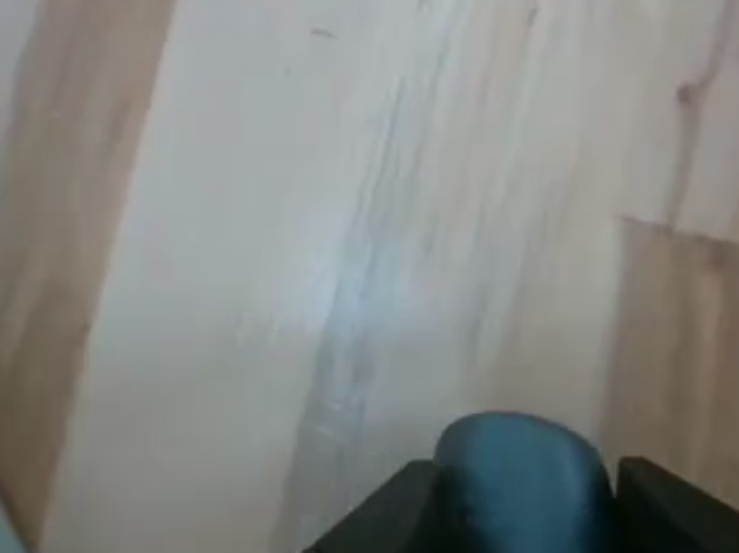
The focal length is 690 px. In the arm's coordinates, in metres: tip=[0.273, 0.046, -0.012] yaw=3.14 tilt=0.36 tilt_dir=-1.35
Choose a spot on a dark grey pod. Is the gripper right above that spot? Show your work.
Dark grey pod: pixel (518, 535)
Where the gripper would land: (534, 480)
Error right in the picture ~ -0.002 m
Error up in the picture ~ -0.003 m
Picture right, in the arm's axes = (cos(yaw), sin(yaw)) = (cos(3.14), sin(3.14)) = (-1.000, 0.002)
Picture up, in the arm's axes = (-sin(yaw), cos(yaw)) = (-0.002, -1.000)
Move = error right * picture right + error up * picture up = -0.002 * (-1.000, 0.002) + (-0.003) * (-0.002, -1.000) = (0.002, 0.003) m
New position = tip + move = (0.273, 0.046) + (0.002, 0.003) = (0.275, 0.049) m
Distance to move = sqrt(0.002**2 + 0.003**2) = 0.004 m
Lined up (within 0.02 m)? 0.004 < 0.02, so yes
